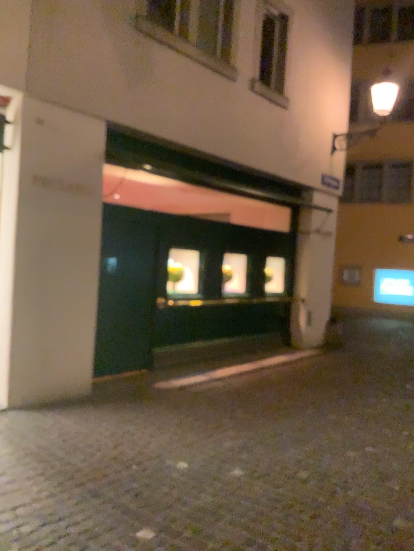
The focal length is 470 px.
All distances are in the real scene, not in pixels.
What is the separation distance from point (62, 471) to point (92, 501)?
0.51m

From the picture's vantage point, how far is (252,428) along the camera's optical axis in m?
4.45

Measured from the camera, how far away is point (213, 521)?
2.80m

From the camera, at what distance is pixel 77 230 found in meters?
5.00

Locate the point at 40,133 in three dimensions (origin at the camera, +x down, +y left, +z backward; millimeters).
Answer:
(-1409, 1708, -4836)

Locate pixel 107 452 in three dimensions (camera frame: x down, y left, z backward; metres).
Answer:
(1.48, 0.80, -3.78)

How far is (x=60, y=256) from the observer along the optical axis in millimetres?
4883

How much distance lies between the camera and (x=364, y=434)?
4340 mm

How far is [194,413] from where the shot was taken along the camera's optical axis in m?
4.82

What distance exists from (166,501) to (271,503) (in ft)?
2.24

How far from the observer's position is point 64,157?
16.1ft

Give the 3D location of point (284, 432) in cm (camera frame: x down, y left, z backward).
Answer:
(152, -73, -434)

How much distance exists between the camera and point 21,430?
13.4 ft

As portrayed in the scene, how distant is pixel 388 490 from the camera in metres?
3.31
